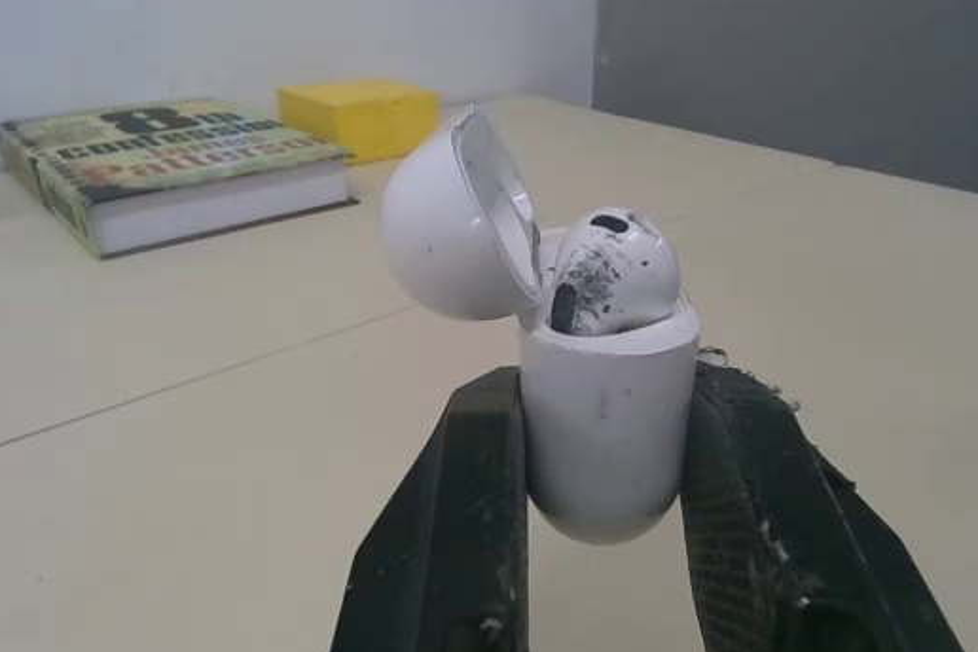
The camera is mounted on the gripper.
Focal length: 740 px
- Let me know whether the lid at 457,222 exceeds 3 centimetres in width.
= no
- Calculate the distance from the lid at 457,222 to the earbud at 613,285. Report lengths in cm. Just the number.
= 1.7
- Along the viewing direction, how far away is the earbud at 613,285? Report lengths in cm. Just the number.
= 7.5
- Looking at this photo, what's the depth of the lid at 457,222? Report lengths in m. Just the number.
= 0.070
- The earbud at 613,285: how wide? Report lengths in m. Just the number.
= 0.013
